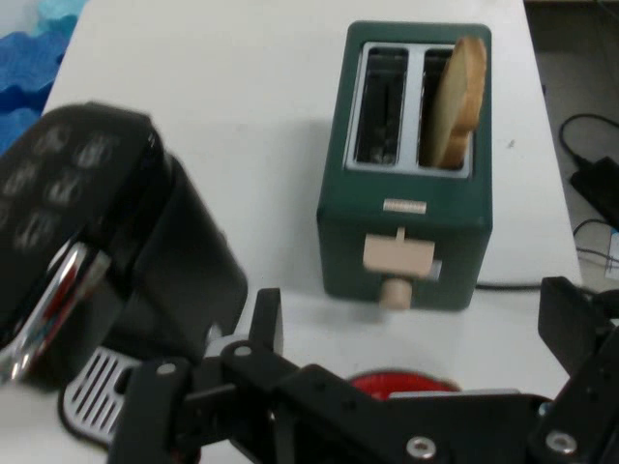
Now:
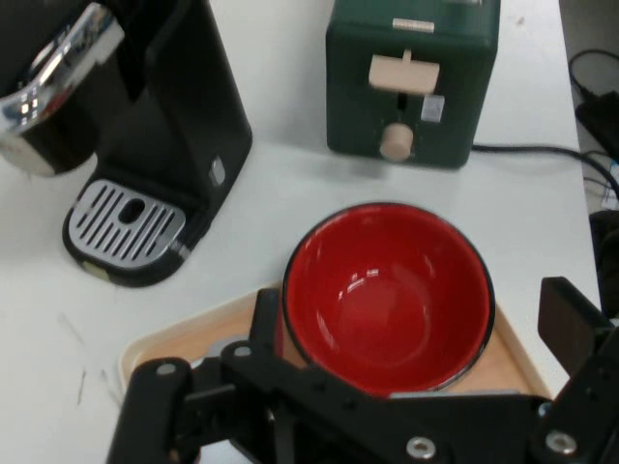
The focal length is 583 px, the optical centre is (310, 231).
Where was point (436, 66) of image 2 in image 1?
[431, 244]
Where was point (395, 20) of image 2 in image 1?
[385, 201]
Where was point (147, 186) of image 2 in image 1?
[140, 351]
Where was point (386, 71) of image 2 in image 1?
[380, 251]
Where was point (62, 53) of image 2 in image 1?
[47, 301]
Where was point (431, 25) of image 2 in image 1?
[423, 205]
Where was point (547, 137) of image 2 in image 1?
[548, 272]
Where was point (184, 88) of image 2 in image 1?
[176, 279]
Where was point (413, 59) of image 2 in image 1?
[407, 237]
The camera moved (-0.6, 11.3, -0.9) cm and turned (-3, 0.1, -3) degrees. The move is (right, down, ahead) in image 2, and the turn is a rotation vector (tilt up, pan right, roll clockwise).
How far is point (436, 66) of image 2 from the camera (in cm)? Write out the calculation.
In image 1: (431, 244)
Lens distortion: small
With the camera's turn undone = (431, 244) rotated by (3, -0.1, 3) degrees = (430, 220)
Parallax in y = 220 - 66 = 154 px
Pixels from centre = 220 - 231 = -11 px
Depth = (focal length * move down - pixels from centre * move ahead) / parallax = (583 * 11.3 - (-11) * (-0.9)) / 154 = (6587.9 - 9.9) / 154 = 6578 / 154 = 42.7 cm
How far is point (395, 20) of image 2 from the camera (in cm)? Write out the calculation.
In image 1: (385, 201)
Lens distortion: small
With the camera's turn undone = (385, 201) rotated by (3, -0.1, 3) degrees = (387, 174)
Parallax in y = 174 - 20 = 154 px
Pixels from centre = 174 - 231 = -57 px
Depth = (focal length * move down - pixels from centre * move ahead) / parallax = (583 * 11.3 - (-57) * (-0.9)) / 154 = (6587.9 - 51.3) / 154 = 6536.6 / 154 = 42.4 cm
